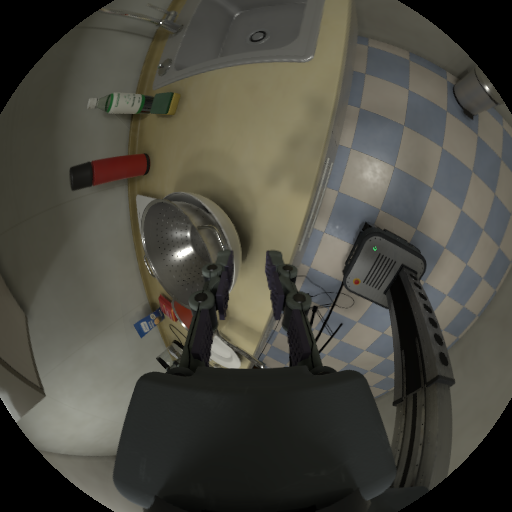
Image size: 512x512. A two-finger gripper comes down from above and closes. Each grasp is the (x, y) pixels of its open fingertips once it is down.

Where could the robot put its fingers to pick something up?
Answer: [[163, 117], [171, 90]]

